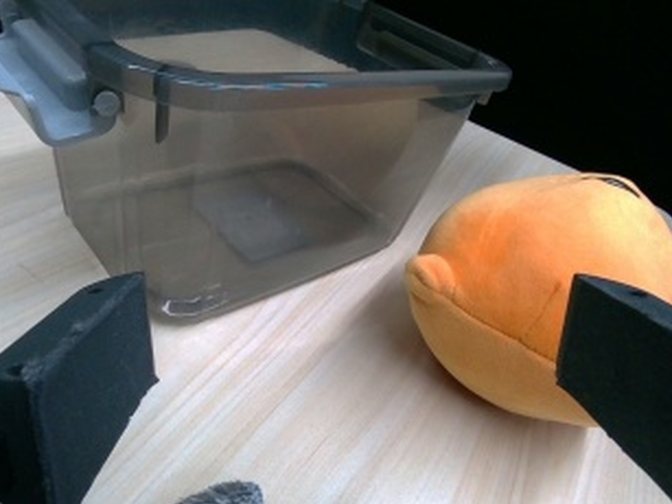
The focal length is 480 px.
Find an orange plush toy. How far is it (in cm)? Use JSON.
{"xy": [552, 226], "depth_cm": 19.8}
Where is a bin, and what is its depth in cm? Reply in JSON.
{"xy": [318, 95], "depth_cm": 17.3}
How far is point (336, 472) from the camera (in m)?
0.196
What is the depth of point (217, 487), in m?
0.164
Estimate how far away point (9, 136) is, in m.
0.324
